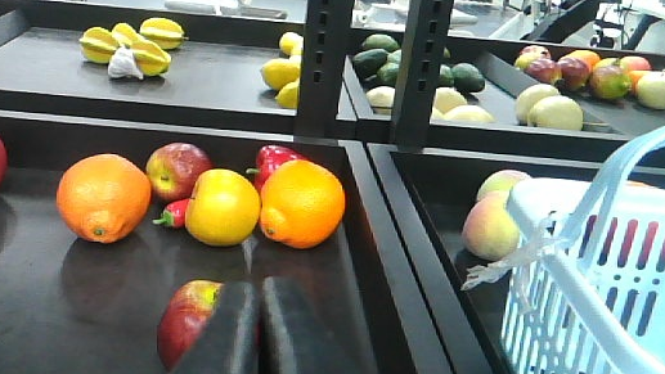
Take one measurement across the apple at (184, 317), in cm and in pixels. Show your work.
Real size ≈ 6.4 cm
Edges: (160, 358), (207, 280)
Apparent size = √((207 − 160)² + (358 − 280)²) = 91 px
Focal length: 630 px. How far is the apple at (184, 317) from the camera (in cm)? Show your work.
Distance from the camera = focal length × real size / apparent size = 630 × 6.4 / 91 = 44.3 cm
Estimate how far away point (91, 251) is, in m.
0.661
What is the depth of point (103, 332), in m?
0.542
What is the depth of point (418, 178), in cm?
82.9
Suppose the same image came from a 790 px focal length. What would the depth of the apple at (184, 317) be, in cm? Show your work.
Distance from the camera = focal length × real size / apparent size = 790 × 6.4 / 91 = 55.6 cm
